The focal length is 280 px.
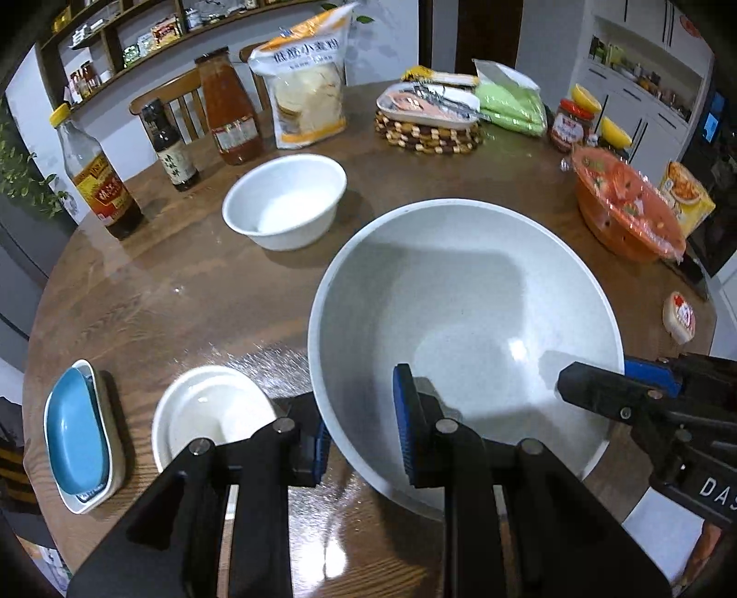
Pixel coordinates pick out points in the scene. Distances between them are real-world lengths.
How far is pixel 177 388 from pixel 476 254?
7.28 inches

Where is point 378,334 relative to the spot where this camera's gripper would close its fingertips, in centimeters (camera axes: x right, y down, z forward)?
(0.5, -1.9, 0.7)

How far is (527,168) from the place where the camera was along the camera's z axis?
321mm

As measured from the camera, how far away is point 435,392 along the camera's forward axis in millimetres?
144

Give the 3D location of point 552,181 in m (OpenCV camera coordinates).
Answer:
(0.254, -0.166, 0.307)

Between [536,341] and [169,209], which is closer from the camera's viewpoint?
[536,341]

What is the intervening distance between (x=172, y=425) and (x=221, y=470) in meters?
0.100

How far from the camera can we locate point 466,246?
0.142m

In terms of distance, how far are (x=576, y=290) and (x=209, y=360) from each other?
26.2 cm

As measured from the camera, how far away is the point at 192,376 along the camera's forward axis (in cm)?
13.4

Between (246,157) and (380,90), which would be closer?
(246,157)

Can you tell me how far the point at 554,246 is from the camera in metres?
0.122

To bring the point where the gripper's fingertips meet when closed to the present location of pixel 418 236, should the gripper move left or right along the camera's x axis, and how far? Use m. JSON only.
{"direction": "right", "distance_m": 0.024}

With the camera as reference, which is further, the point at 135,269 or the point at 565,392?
the point at 135,269

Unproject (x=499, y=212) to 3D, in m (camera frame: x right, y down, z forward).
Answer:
(0.064, -0.044, 0.126)

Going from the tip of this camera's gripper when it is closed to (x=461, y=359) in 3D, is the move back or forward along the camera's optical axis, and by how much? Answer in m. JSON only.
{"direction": "forward", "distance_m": 0.022}

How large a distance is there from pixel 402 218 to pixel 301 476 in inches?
4.37

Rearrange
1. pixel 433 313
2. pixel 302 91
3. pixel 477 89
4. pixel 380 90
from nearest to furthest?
pixel 433 313 < pixel 302 91 < pixel 477 89 < pixel 380 90

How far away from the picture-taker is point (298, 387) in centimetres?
19.2

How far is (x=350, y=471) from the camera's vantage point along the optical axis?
0.526 feet

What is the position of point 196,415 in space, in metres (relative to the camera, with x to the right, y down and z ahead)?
(-0.108, 0.071, 0.141)

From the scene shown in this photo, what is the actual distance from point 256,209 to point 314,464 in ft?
0.865

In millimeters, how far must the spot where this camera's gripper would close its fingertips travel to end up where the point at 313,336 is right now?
41

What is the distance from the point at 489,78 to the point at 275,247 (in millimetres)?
459

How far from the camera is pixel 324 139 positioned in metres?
0.371

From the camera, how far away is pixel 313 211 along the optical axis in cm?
27.6

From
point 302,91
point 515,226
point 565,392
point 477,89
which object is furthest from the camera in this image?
point 477,89
